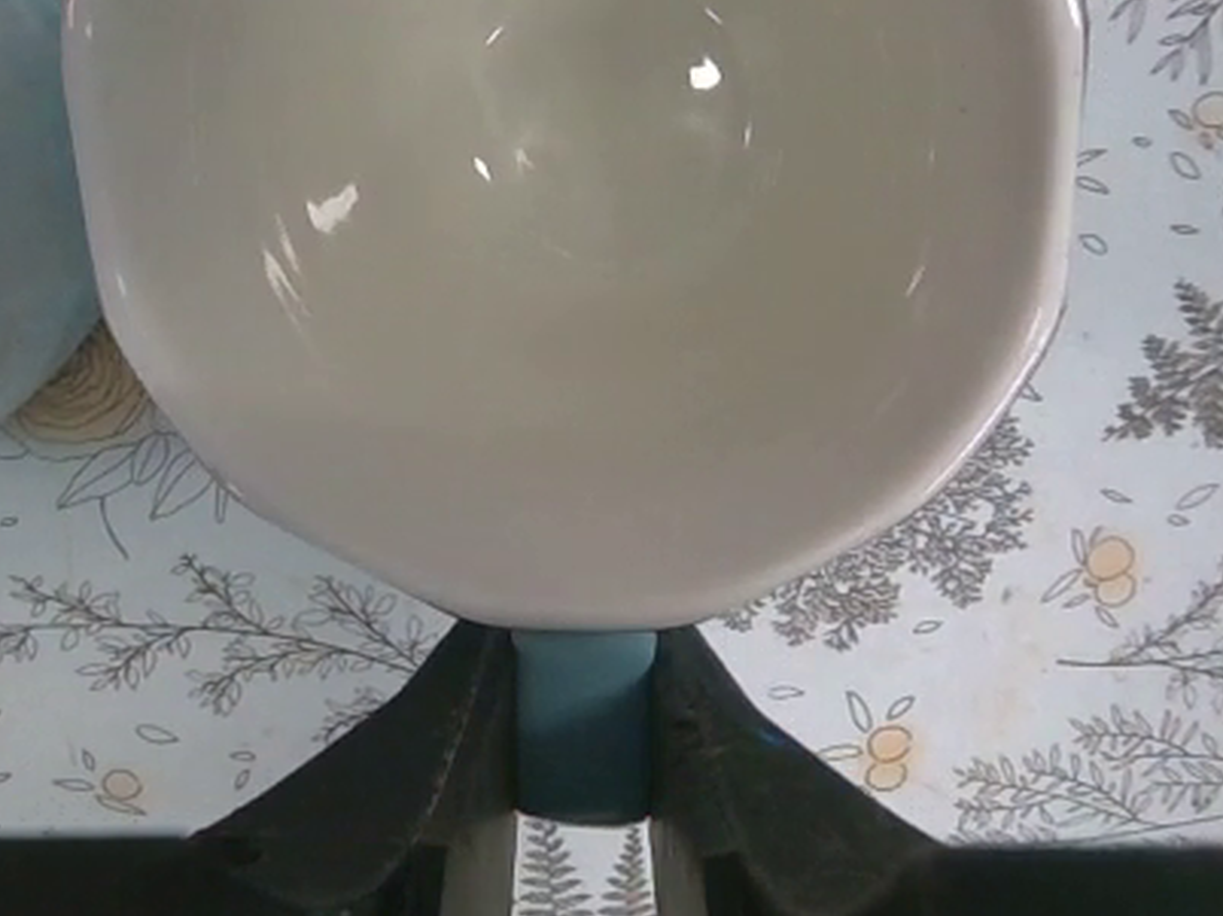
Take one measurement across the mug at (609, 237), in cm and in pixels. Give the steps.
Real span ≈ 8.2 cm
Edges: (92, 237), (1066, 237)
Apparent span = 1066 - 92 = 974 px
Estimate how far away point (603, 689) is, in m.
0.125
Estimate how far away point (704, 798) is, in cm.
8.8
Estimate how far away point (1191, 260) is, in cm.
23.1
